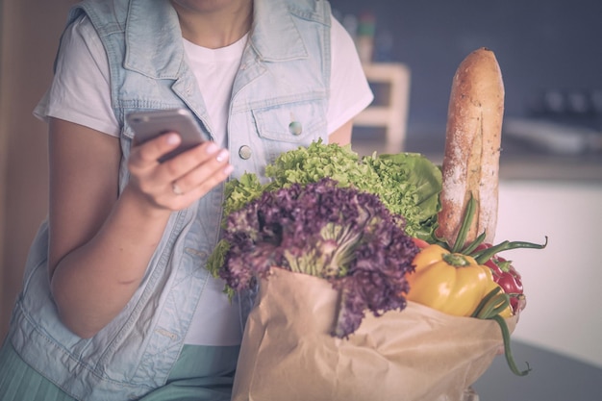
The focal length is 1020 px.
Question: Depth reading at the blurred bottle at (365, 37) in meters? Number only.
Answer: 3.62

Question: Can you estimate how wide the purple lettuce actually is in meters? Number only.
Answer: 0.23

Question: Quick one: is the white t-shirt at (215, 80) under 0.3 m wide?
Answer: nope

Question: How far from the smartphone at (165, 125) is the blurred bottle at (365, 37) in meters? Number only.
Answer: 2.53

